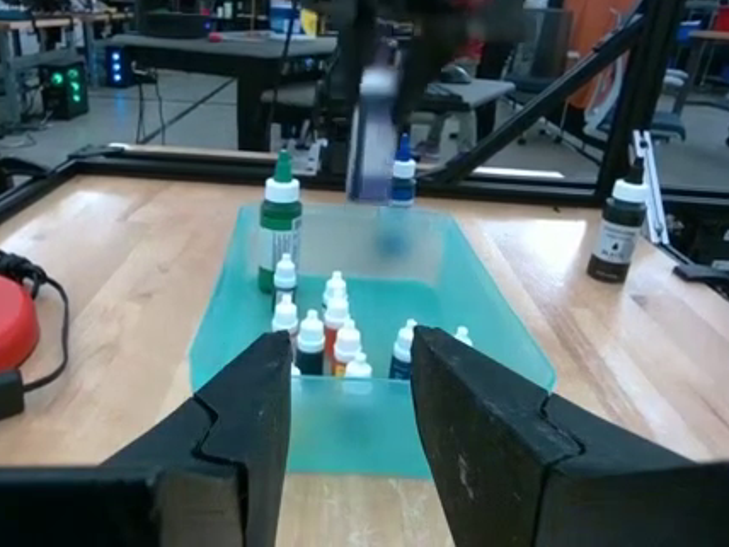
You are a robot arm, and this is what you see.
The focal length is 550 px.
Query: how far r the fingers from the white cap at (x=312, y=334)
Result: 25.0 centimeters away.
